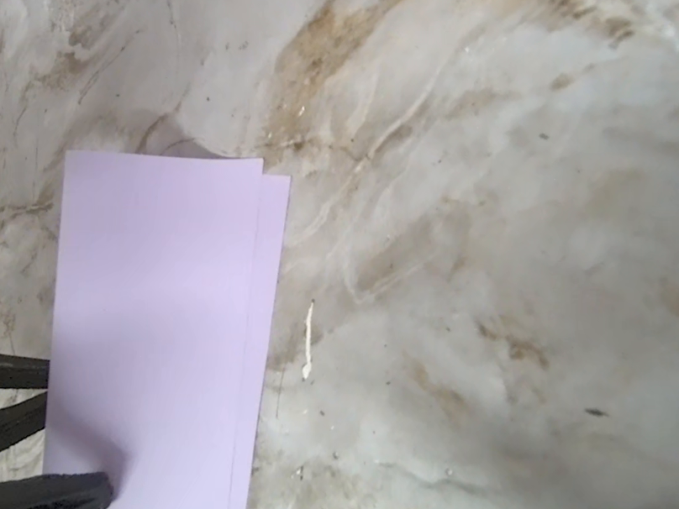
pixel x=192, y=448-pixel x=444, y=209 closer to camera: Pixel x=444, y=209.
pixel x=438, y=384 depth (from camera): 4.8 in.
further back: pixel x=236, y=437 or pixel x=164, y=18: Pixel x=164, y=18.
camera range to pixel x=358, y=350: 5.5 in.
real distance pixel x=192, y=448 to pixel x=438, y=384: 3.6 in.
